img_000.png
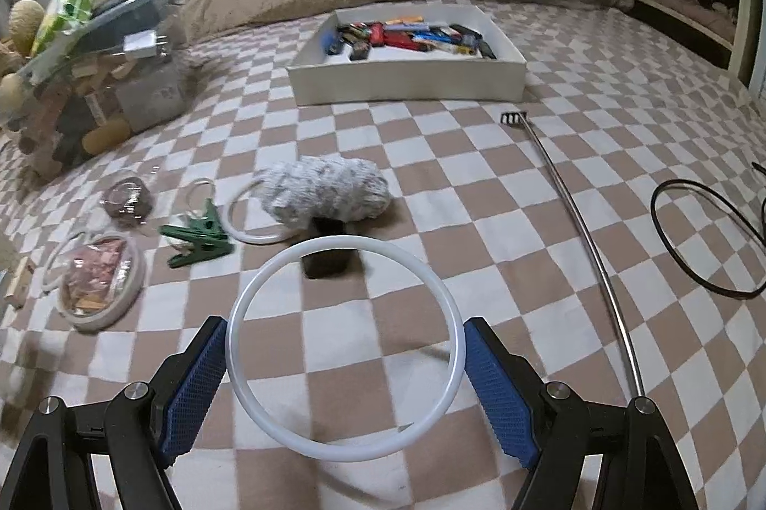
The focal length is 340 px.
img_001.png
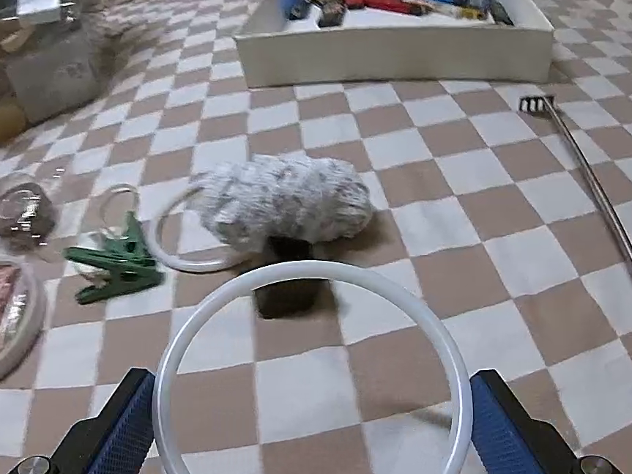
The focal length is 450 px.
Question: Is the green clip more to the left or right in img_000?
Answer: left

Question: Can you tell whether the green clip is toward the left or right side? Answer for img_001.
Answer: left

